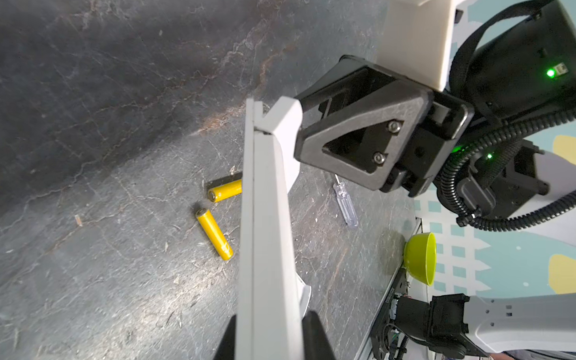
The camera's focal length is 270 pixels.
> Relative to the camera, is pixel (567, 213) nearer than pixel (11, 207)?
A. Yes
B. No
B. No
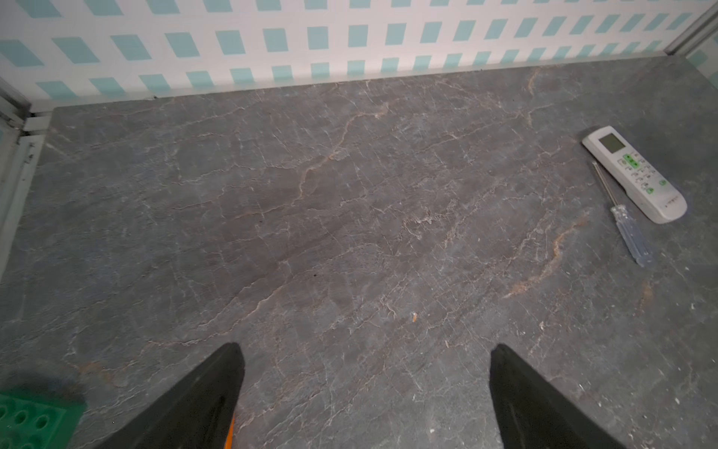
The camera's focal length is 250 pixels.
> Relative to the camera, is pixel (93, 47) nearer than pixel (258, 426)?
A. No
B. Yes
A. No
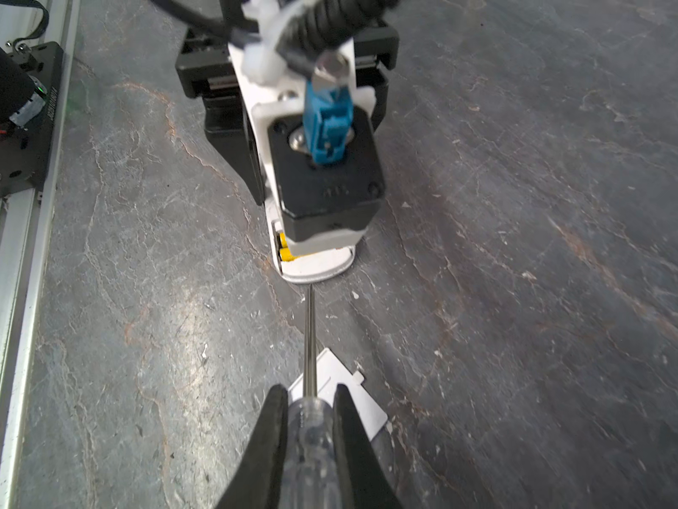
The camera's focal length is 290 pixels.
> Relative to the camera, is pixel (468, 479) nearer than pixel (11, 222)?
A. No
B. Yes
B. Yes
